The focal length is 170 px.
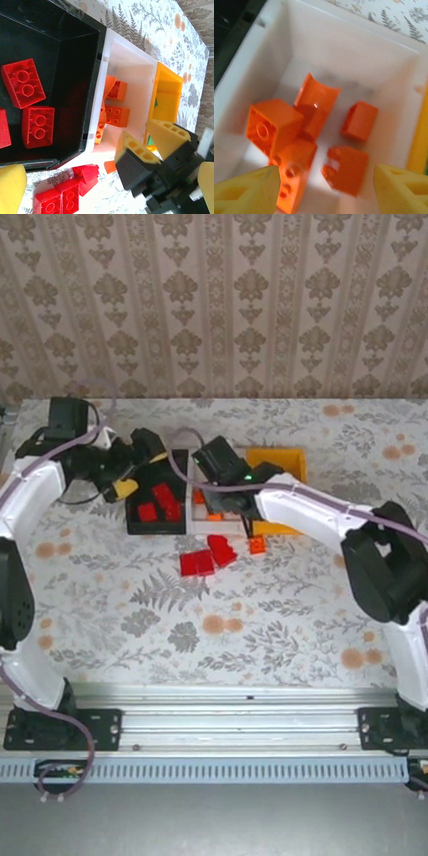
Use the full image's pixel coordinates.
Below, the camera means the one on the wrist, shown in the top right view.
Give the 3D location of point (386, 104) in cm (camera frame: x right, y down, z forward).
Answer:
(5.4, -0.2, 14.1)

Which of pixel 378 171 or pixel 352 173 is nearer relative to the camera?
pixel 378 171

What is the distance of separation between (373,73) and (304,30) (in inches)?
2.89

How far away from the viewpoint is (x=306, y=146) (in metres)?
0.14

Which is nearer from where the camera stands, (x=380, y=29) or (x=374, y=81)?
(x=380, y=29)

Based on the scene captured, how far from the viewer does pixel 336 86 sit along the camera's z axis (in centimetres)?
18.8

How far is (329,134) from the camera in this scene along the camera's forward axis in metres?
0.18

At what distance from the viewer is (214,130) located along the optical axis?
0.10 meters

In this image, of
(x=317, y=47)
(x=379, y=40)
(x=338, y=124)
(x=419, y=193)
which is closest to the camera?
(x=419, y=193)

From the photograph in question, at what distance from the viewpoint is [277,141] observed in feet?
0.41

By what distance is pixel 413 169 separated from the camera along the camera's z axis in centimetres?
10.0

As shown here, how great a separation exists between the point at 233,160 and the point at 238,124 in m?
0.04

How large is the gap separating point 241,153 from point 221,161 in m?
0.03

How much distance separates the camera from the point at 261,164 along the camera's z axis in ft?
0.54

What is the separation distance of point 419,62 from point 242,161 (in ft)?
0.55

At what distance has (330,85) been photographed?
18.8cm

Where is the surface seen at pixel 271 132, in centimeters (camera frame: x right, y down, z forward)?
(-3.6, 1.8, 12.7)

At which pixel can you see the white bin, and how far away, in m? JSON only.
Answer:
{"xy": [359, 49], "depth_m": 0.137}
